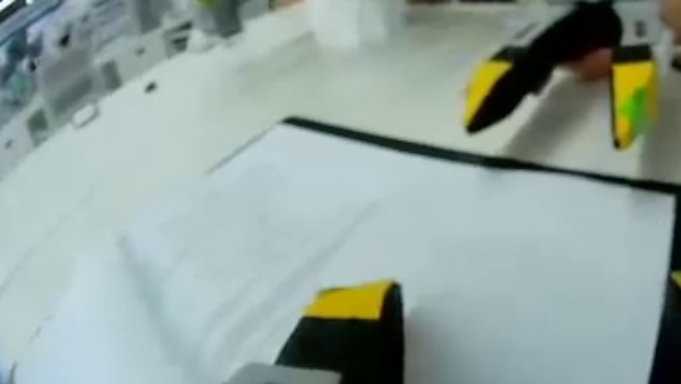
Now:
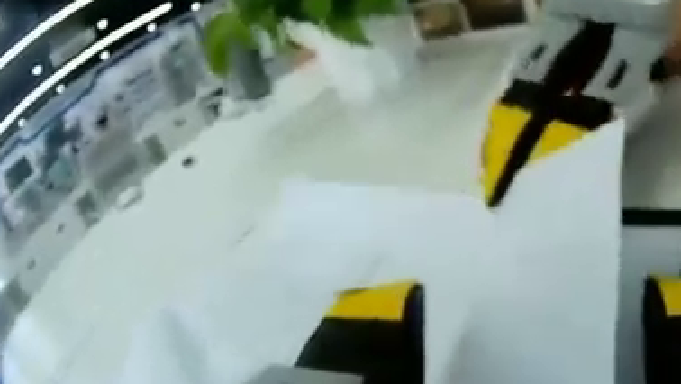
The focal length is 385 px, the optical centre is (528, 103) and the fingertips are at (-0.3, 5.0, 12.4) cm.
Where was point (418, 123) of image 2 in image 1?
[401, 78]
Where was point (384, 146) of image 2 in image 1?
[365, 95]
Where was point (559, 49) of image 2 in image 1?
[548, 25]
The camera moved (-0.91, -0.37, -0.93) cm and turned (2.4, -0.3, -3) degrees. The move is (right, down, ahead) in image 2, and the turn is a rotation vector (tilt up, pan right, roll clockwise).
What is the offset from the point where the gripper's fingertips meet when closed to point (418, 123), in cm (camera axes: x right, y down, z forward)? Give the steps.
In image 1: (401, 78)
Lens distortion: too large to triangulate
Estimated depth ≈ 30.4 cm
Right of the camera ≈ -8.9 cm
Down from the camera ≈ 1.6 cm
Offset = (right, down, depth) - fingertips = (-8.9, 1.6, 30.4) - (-0.3, 5.0, 12.4) = (-8.6, -3.4, 18.0) cm
Between the fingers? no
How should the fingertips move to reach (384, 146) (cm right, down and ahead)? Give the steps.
In image 1: (365, 95)
Lens distortion: too large to triangulate
Estimated depth ≈ 27.1 cm
Right of the camera ≈ -10.7 cm
Down from the camera ≈ 3.2 cm
Offset = (right, down, depth) - fingertips = (-10.7, 3.2, 27.1) - (-0.3, 5.0, 12.4) = (-10.4, -1.8, 14.7) cm
Between the fingers? no
